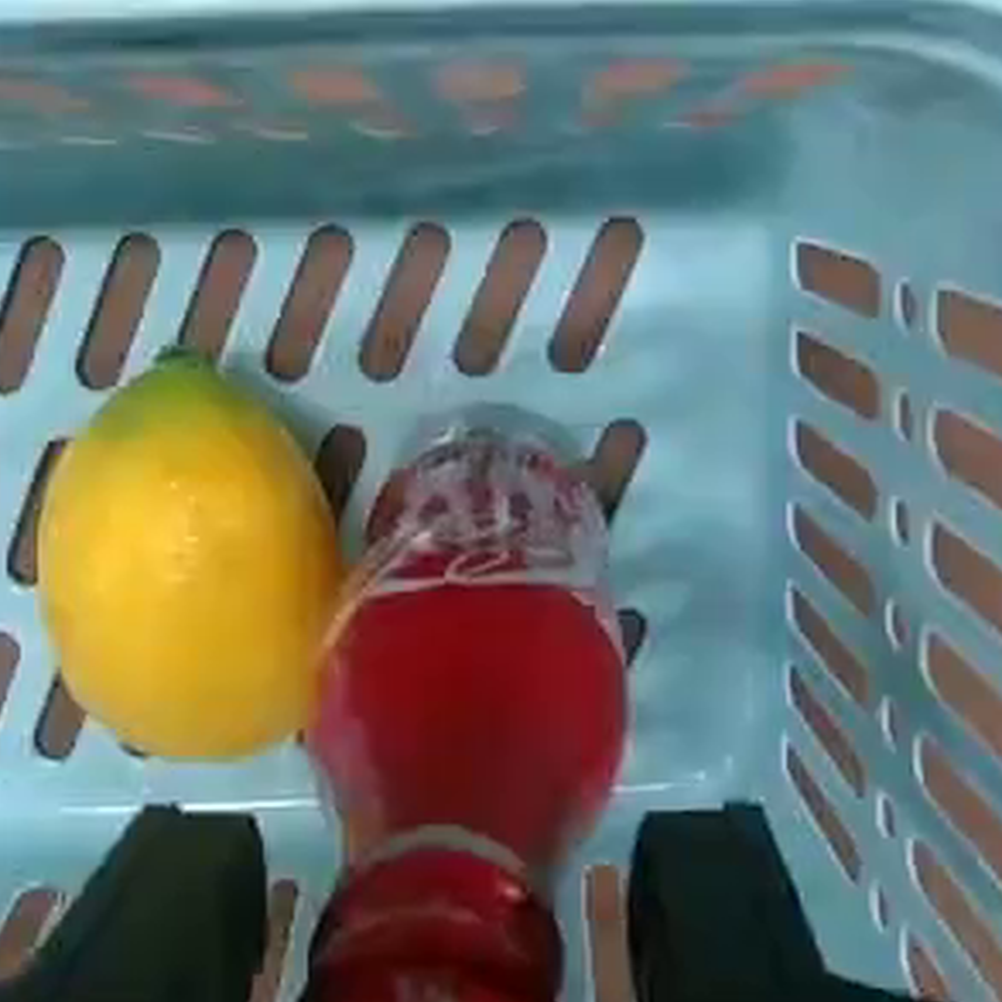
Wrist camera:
Before I do anything, I need to know how wide the larger yellow fruit located at (189,531) is.
Answer: 0.060 m
Need depth of the red drink bottle located at (470,716) from the camera.
Answer: 0.182 m
Sanity check: how long is the larger yellow fruit located at (189,531) really?
Answer: 0.084 m
